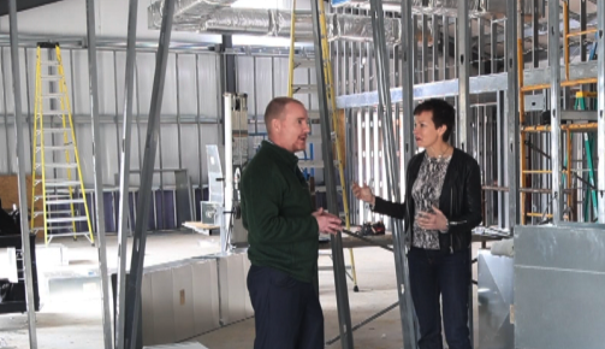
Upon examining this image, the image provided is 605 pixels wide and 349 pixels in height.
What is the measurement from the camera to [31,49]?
16452 mm

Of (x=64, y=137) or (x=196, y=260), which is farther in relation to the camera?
(x=64, y=137)

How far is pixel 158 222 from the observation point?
17.3 m

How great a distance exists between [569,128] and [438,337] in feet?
9.90

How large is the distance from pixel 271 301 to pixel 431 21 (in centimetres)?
1120

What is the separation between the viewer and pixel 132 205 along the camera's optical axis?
17.4 meters

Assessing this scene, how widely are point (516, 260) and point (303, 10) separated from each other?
43.6 ft

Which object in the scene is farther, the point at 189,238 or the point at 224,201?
the point at 189,238

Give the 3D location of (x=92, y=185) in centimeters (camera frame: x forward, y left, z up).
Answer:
(1699, 416, -24)

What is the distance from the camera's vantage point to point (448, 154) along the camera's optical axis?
164 inches

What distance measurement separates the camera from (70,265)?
39.2 ft

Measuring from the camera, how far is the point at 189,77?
1780 centimetres

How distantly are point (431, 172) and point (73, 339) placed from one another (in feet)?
13.3

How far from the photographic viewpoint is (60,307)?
859 centimetres

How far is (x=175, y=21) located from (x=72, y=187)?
4166mm

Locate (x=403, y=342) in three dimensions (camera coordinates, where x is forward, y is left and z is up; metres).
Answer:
(5.91, -0.74, -1.23)

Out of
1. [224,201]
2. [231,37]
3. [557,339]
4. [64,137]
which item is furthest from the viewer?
[231,37]

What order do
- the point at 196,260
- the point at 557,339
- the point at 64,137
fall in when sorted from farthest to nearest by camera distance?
the point at 64,137, the point at 196,260, the point at 557,339

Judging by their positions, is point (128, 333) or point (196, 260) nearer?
point (128, 333)

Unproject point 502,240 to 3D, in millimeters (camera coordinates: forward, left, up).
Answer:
(5807, -1454, -479)

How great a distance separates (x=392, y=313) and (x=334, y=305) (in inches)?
29.5

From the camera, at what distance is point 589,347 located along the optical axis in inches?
103

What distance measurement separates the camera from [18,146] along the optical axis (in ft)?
15.6
